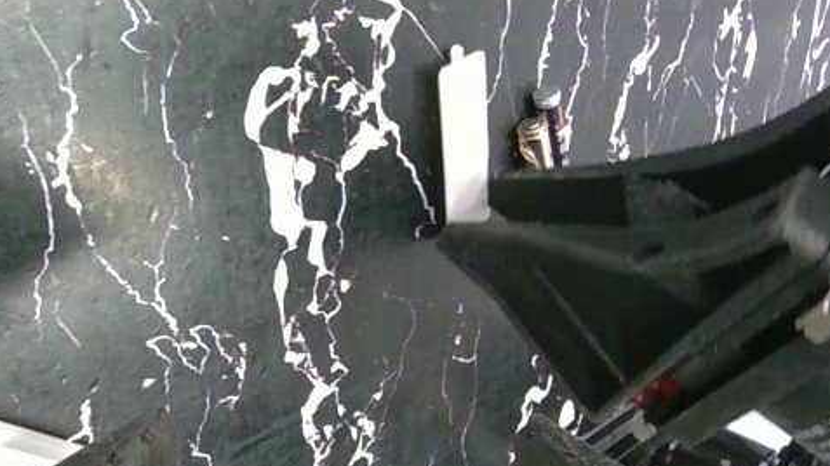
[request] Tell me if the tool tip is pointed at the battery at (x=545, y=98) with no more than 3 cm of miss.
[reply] Nope.
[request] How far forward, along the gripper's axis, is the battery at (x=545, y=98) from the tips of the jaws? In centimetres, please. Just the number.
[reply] 15.7
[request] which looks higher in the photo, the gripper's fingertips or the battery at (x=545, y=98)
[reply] The battery at (x=545, y=98).
